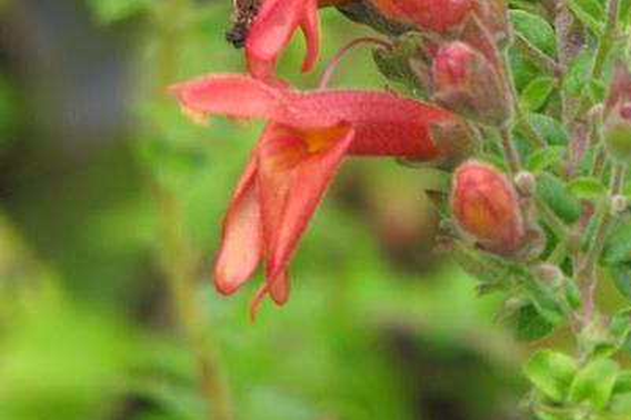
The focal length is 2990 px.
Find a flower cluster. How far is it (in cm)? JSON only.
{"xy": [571, 7], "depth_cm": 31.7}
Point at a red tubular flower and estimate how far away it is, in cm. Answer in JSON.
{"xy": [302, 162], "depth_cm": 30.7}
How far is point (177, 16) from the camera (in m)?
0.41
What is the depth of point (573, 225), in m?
0.32
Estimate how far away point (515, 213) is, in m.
0.30
